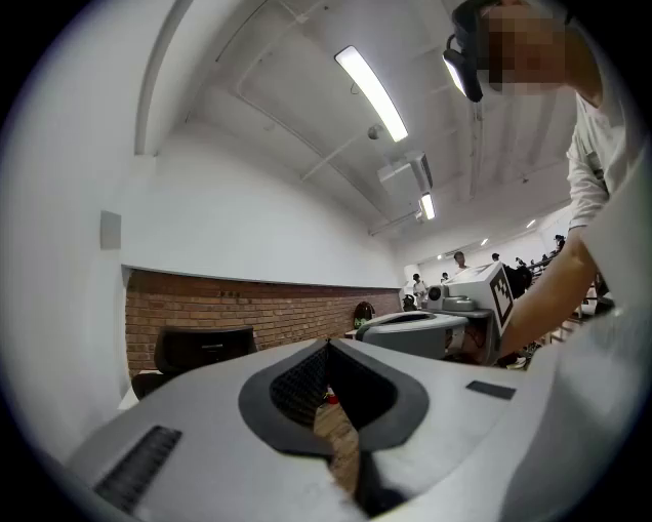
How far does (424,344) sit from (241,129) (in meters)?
2.532

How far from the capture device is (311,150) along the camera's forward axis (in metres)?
2.015

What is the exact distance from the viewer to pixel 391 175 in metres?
2.149

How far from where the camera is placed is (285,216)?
6.289 ft

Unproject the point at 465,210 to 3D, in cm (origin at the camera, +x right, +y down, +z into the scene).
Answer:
(446.0, -161.5, 377.9)

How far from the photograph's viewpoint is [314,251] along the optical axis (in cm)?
215.9

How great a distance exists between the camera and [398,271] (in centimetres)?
499.2

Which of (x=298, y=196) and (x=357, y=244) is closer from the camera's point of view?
(x=298, y=196)

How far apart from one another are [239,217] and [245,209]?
0.129m

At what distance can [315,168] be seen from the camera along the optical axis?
86.63 inches

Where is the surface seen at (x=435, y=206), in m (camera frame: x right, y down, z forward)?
(3.347, -1.678, 4.008)

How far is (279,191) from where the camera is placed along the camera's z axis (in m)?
1.939

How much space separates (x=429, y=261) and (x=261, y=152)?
5374mm

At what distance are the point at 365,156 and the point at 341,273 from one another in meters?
2.104

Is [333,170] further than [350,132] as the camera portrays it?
Yes

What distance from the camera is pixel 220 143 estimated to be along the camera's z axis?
4.473ft

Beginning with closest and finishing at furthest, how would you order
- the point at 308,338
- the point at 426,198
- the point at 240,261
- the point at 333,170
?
the point at 240,261 → the point at 308,338 → the point at 333,170 → the point at 426,198

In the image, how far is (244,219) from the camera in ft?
4.805

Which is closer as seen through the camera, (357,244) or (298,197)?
(298,197)

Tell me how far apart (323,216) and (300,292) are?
135.8cm

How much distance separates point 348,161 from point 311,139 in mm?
782

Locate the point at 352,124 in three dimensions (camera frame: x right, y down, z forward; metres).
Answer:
(0.371, -1.980, 1.790)

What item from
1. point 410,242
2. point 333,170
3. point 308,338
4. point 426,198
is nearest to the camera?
point 308,338
